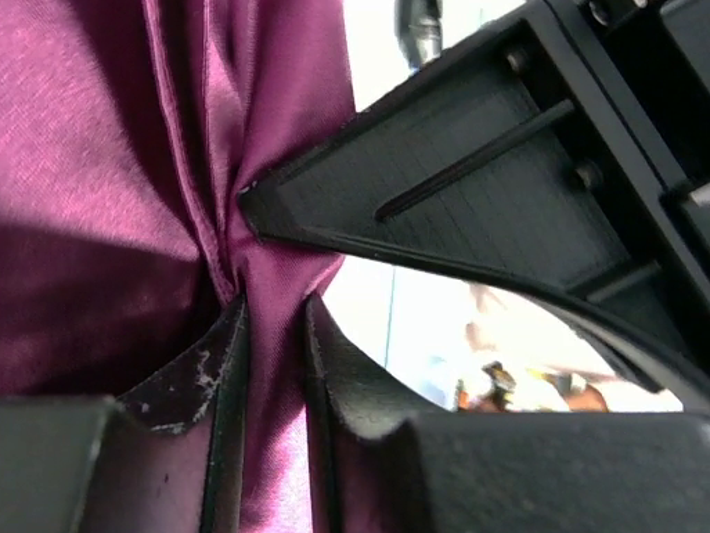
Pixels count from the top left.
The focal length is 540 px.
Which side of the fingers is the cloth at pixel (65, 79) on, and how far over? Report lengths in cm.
4.1 to the left
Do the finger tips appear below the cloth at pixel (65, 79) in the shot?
yes
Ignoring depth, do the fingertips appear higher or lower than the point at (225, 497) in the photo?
higher
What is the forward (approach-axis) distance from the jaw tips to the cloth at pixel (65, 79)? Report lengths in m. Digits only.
0.013
